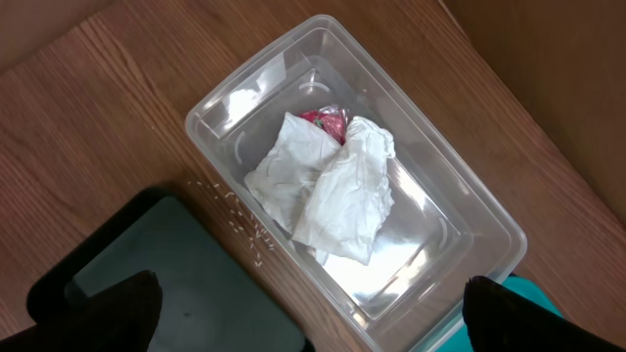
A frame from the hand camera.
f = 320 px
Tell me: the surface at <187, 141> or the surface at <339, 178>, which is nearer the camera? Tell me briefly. The surface at <339, 178> is the nearer one.
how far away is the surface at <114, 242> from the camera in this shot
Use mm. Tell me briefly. Estimated at 372mm.
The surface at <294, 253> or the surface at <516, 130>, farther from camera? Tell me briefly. Farther: the surface at <516, 130>
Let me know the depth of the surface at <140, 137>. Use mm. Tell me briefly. The surface at <140, 137> sits about 390mm away.
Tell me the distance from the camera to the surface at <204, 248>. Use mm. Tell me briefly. The depth is 380mm.
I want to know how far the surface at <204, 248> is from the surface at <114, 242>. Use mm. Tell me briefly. About 105mm.
